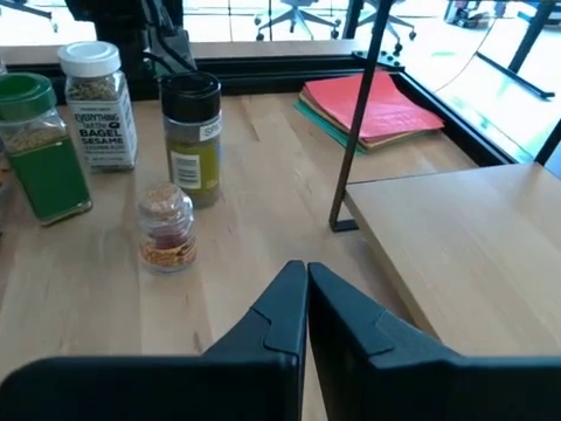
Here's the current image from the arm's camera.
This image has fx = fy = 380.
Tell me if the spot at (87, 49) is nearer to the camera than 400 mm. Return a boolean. True
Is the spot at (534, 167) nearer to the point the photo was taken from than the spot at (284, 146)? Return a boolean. True
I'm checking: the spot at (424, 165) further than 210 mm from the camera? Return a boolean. True
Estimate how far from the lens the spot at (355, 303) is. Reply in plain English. Approximately 77 mm.
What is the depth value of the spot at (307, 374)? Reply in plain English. Somewhere near 231 mm.
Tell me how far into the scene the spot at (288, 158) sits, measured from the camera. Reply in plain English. Roughly 396 mm from the viewpoint.
